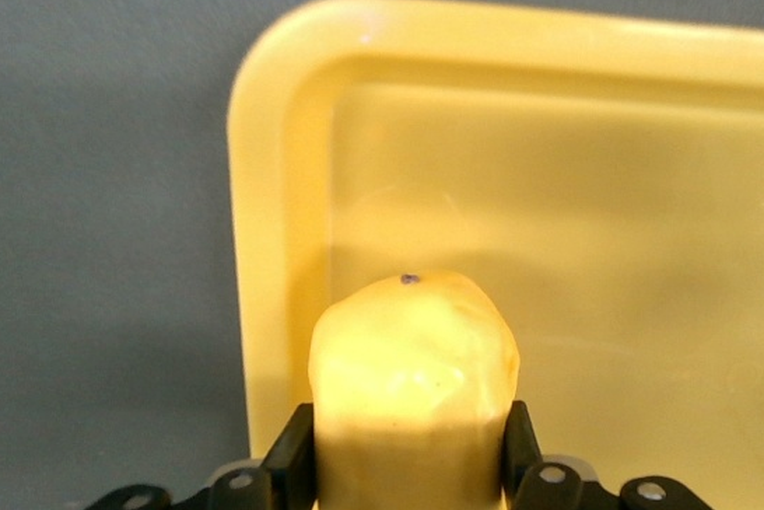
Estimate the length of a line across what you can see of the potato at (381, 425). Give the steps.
Real size ~ 4.9 cm
Edge pixels: (314, 425), (504, 425)
Size in pixels = 504 - 314 = 190 px
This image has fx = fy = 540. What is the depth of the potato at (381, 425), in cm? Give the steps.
Depth = focal length * real size / size in pixels = 540 * 4.9 / 190 = 13.9 cm
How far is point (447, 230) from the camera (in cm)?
18.8
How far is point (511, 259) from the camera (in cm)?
19.5
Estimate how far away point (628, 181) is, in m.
0.188
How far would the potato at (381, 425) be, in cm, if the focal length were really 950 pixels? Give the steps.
Depth = focal length * real size / size in pixels = 950 * 4.9 / 190 = 24.5 cm
